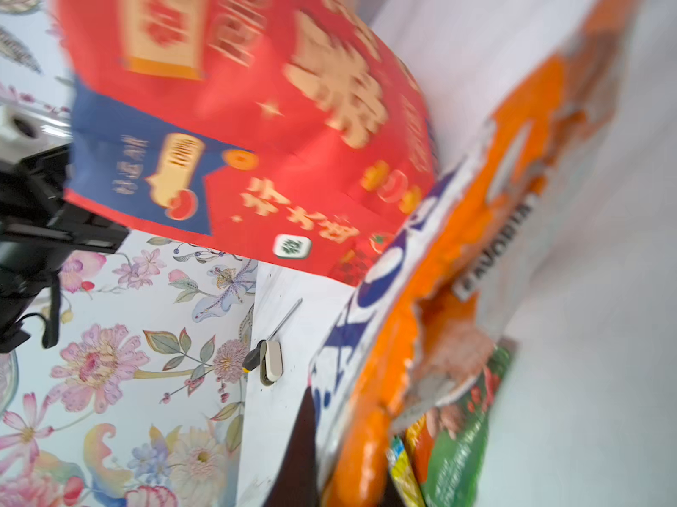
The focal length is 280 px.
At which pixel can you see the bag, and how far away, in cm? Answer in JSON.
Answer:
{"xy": [241, 132], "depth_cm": 15.5}

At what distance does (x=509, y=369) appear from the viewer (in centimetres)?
18.3

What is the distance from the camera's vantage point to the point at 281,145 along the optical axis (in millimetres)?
168

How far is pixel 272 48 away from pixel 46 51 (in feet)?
2.165

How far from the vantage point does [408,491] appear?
206mm

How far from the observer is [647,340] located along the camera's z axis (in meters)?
0.136

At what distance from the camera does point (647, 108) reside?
0.482ft

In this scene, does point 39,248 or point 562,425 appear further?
point 39,248

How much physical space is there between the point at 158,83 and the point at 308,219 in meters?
0.129

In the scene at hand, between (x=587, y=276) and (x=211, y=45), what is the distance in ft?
0.714

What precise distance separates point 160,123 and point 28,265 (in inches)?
7.65

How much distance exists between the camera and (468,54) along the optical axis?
0.250 m

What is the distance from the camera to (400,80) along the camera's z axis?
0.223 metres

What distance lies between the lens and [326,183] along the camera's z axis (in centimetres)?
19.2

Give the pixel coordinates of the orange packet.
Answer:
(440, 286)

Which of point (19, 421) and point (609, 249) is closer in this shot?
point (609, 249)

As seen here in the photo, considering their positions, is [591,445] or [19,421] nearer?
[591,445]

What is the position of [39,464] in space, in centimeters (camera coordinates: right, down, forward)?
(-50.7, 33.5, 48.1)

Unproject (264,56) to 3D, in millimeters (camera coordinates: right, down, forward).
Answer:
(-36, -91, 134)
